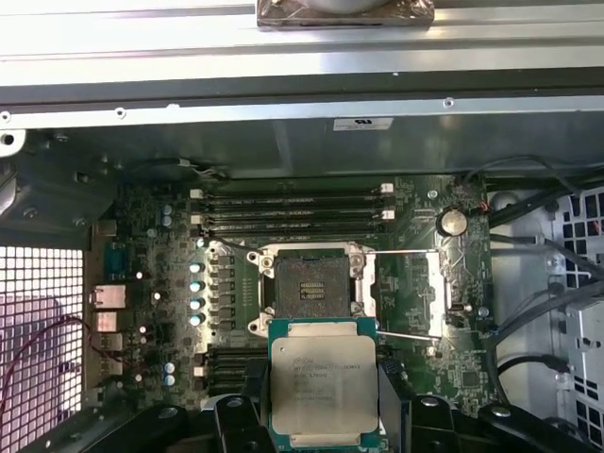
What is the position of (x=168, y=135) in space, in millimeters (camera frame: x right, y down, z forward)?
(-72, -52, 204)

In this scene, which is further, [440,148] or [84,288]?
[84,288]

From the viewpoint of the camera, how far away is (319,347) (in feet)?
0.507

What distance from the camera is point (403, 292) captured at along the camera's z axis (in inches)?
11.68

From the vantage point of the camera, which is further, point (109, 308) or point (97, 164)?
point (109, 308)

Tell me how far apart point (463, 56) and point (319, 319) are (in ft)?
0.906

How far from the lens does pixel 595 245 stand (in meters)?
0.269

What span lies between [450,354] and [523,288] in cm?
8.5

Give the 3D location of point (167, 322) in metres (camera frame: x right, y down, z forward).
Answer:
(-0.106, 0.073, 0.298)

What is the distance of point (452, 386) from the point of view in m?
0.290

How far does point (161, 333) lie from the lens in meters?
0.296

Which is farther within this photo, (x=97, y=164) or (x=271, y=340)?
(x=97, y=164)

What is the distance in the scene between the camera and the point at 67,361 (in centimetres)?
24.6

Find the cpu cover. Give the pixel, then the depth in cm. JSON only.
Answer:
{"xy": [408, 293], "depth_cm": 29.6}

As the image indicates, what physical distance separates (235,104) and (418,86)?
77 millimetres

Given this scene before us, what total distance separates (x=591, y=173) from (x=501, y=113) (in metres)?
0.191

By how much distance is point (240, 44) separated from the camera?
0.323 metres

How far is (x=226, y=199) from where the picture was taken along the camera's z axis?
0.303 m
